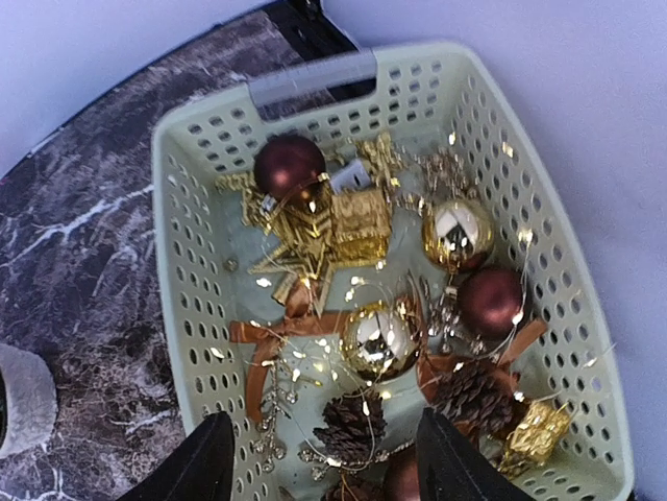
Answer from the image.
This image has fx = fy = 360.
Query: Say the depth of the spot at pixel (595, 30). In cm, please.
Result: 11.1
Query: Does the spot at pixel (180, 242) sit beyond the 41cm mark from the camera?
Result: Nope.
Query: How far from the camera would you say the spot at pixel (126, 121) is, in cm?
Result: 31.3
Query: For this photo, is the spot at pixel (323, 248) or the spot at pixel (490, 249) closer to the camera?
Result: spot at pixel (490, 249)
